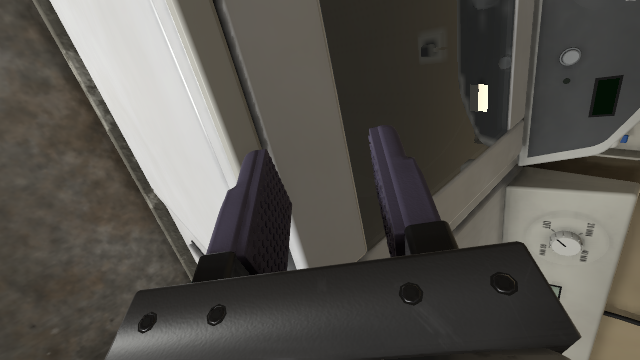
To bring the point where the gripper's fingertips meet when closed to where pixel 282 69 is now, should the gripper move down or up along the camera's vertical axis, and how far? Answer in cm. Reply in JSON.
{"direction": "up", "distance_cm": 7.2}

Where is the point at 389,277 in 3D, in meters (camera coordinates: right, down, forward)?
(0.015, 0.021, 0.062)

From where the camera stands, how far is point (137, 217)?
3.526 feet

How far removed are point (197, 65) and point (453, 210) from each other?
384 millimetres

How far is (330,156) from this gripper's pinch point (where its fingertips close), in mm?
113

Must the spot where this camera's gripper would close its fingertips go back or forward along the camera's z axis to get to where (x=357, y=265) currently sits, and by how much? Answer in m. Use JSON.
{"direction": "back", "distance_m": 0.065}

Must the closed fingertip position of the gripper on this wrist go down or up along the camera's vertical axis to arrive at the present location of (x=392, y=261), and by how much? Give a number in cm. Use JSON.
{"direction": "down", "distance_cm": 2.3}

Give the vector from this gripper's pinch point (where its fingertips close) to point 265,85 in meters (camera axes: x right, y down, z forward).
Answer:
(-0.039, -0.059, 0.061)

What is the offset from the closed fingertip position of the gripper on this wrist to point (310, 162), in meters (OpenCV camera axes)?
(-0.010, -0.010, 0.099)

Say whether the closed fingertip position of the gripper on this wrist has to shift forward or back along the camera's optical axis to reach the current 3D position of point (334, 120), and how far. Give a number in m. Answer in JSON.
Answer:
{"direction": "forward", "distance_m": 0.106}

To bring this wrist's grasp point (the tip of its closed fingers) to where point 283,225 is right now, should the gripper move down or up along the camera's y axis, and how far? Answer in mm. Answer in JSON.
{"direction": "down", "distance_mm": 24}

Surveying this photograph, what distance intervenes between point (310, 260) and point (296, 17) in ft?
0.63

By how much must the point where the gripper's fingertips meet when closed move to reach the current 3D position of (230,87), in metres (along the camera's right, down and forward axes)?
(-0.058, -0.053, 0.047)

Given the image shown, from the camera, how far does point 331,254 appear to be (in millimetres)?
269

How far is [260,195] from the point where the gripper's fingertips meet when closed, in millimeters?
37

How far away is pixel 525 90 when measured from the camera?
1.663 feet

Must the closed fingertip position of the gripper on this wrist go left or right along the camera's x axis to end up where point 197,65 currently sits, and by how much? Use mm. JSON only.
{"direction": "left", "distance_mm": 73}

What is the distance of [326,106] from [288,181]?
6.7 cm

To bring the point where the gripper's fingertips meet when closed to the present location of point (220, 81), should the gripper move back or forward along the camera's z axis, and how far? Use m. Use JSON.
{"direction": "forward", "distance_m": 0.042}

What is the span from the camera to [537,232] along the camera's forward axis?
0.66 meters
